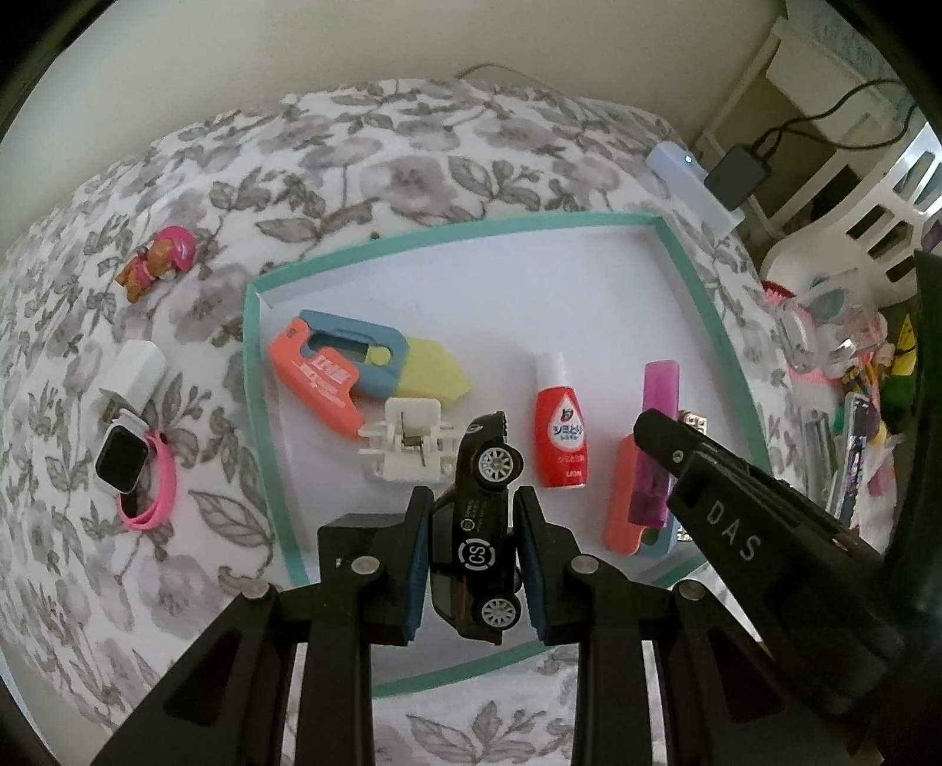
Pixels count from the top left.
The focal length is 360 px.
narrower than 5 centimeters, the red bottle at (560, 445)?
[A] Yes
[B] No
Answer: [A] Yes
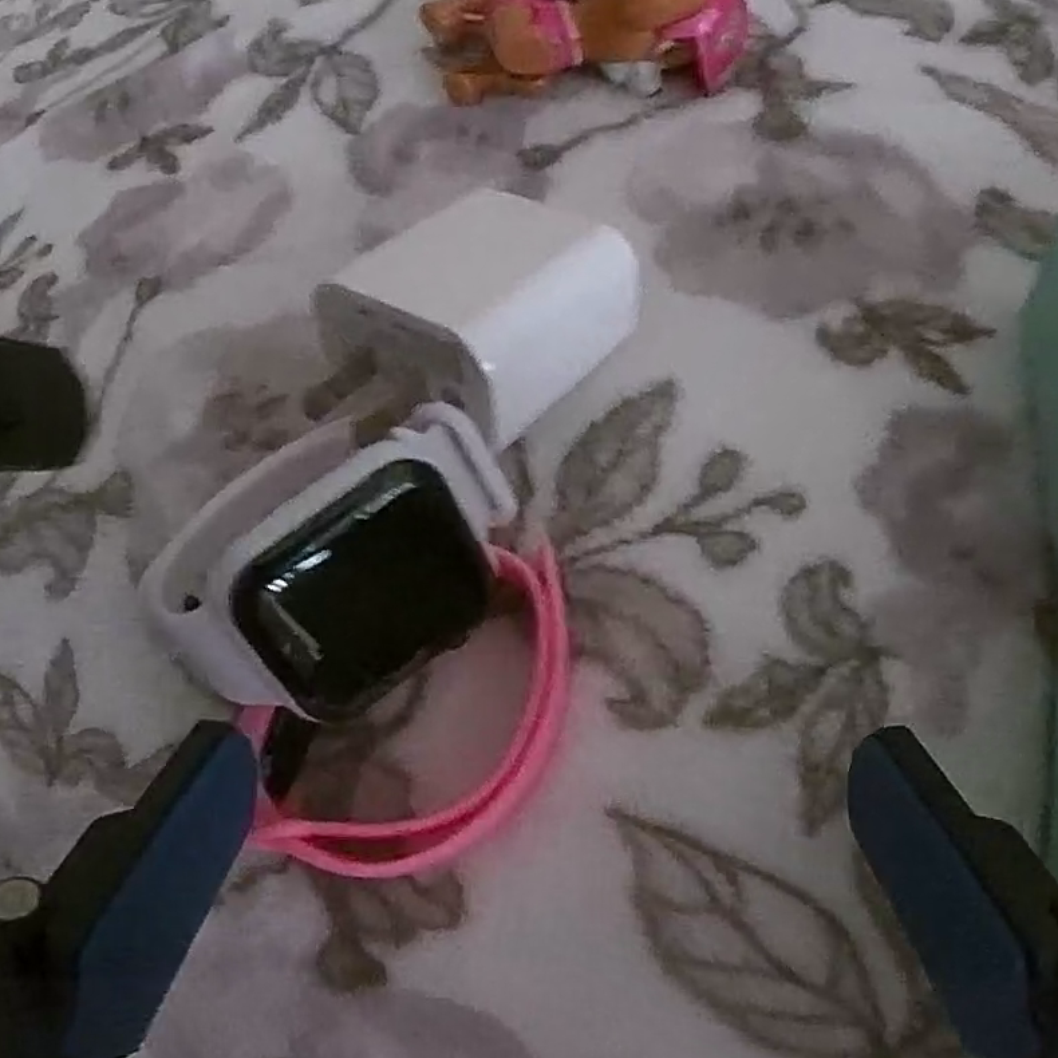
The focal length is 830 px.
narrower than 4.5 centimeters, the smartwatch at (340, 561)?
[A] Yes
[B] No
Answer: [B] No
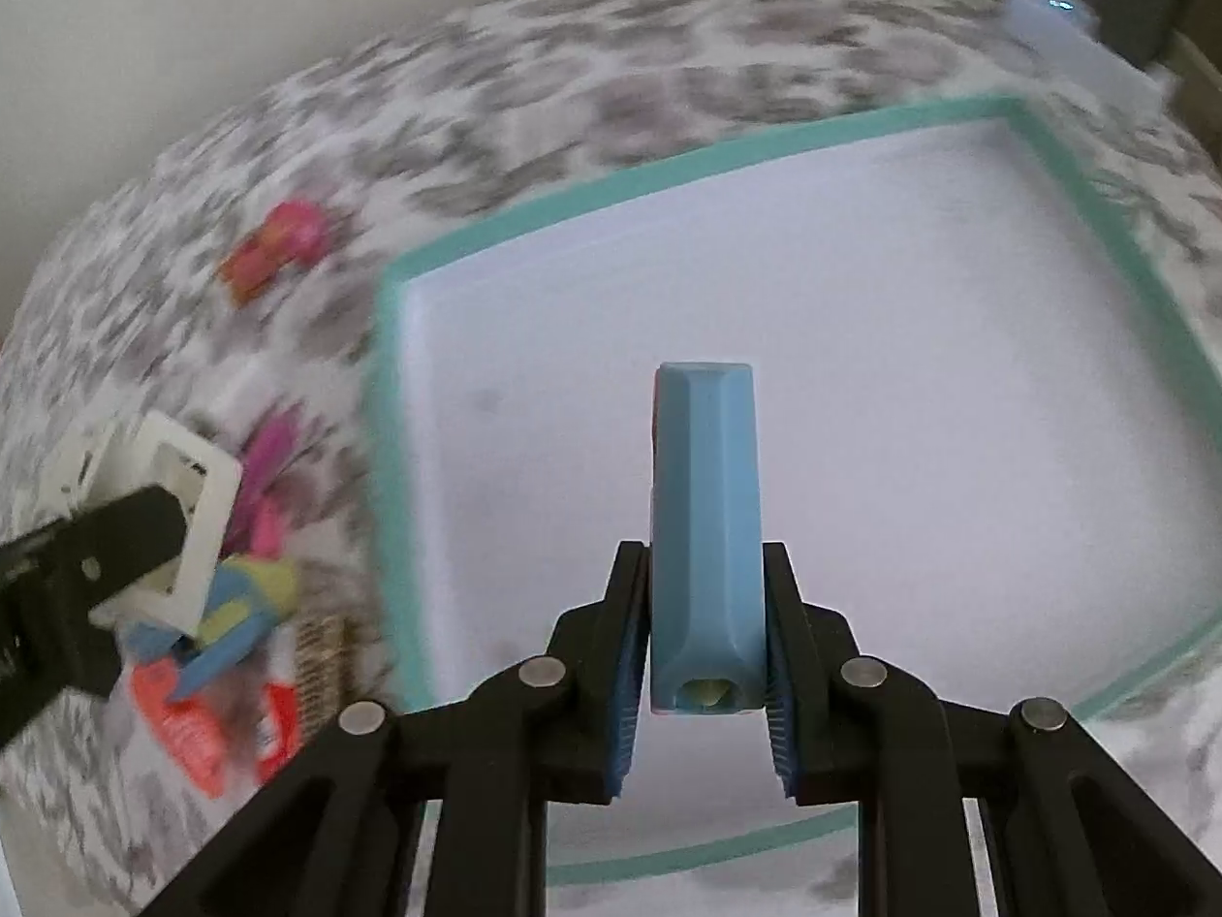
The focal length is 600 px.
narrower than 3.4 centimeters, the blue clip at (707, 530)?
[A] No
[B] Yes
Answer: [B] Yes
